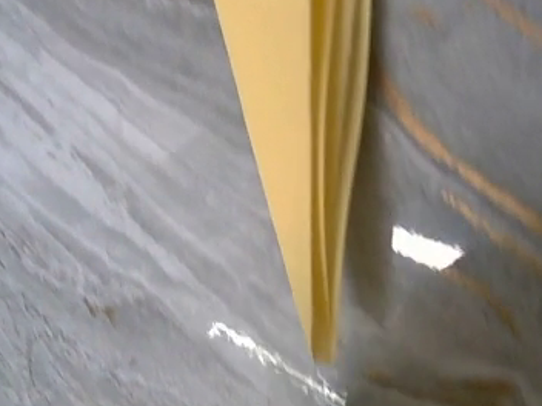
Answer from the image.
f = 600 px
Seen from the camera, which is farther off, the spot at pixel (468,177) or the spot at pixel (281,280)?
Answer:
the spot at pixel (281,280)
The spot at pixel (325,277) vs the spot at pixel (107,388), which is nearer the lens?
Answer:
the spot at pixel (325,277)
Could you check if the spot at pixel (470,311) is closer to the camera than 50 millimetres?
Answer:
no
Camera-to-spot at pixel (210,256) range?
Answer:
102 millimetres
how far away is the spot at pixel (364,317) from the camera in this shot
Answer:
83 millimetres
